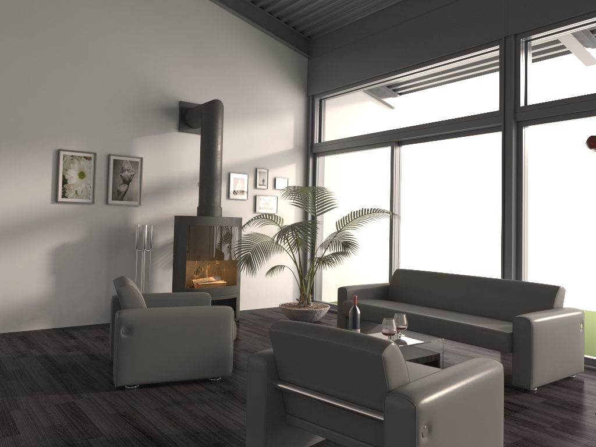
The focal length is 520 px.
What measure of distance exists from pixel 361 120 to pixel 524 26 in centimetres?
359

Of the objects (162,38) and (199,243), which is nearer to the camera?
(199,243)

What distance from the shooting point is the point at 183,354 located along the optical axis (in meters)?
3.68

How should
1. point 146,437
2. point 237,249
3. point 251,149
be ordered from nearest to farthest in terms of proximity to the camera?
point 146,437 → point 237,249 → point 251,149

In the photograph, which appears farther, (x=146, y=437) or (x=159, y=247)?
(x=159, y=247)

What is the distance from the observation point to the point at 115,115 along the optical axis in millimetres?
5963

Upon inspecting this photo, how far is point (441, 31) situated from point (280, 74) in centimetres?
247

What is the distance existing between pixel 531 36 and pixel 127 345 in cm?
450

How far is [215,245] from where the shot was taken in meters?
5.88

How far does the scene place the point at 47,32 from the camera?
18.2ft

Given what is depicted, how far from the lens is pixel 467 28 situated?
5464 mm

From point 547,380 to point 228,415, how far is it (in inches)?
92.3

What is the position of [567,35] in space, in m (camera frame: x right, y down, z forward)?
(3.00, -1.88, 5.76)

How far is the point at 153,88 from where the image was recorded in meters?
6.25

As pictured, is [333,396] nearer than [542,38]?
Yes

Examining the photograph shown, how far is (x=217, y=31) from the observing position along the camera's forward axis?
6.78 meters

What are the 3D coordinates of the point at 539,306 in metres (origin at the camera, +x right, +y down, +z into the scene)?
(1.99, 0.85, 4.25)

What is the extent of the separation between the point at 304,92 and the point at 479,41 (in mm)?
2914

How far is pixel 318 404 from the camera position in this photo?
233 cm

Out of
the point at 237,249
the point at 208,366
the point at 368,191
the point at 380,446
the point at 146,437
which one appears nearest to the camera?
the point at 380,446

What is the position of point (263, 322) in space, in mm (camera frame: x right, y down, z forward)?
(-409, 1408, 6092)

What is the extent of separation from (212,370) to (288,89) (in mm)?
4709

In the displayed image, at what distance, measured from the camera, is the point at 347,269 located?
8084 millimetres
